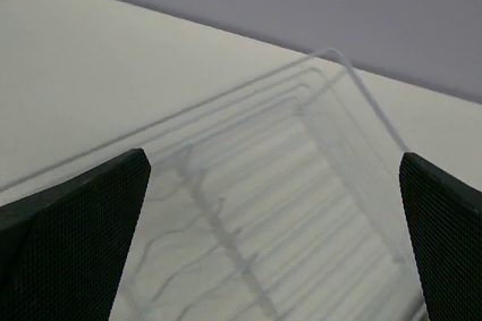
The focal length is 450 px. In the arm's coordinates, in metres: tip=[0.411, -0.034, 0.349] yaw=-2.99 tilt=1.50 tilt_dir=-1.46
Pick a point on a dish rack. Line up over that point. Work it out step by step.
Dish rack: at (271, 260)
Spot straight below the gripper: (100, 311)
Error right in the image: about 0.169 m
Error up in the image: about 0.070 m
Image right, in the arm's axes = (cos(yaw), sin(yaw)) = (cos(-2.99), sin(-2.99)) = (-0.989, -0.151)
Image up, in the arm's axes = (-sin(yaw), cos(yaw)) = (0.151, -0.989)
Move = error right * image right + error up * image up = 0.169 * (-0.989, -0.151) + 0.070 * (0.151, -0.989) = (-0.157, -0.095) m
Goal = tip + move = (0.411, -0.034) + (-0.157, -0.095) = (0.254, -0.129) m
Distance to move = sqrt((-0.157)^2 + (-0.095)^2) = 0.184 m
Lined up before moving (within 0.02 m)? 0.184 >= 0.02, so no
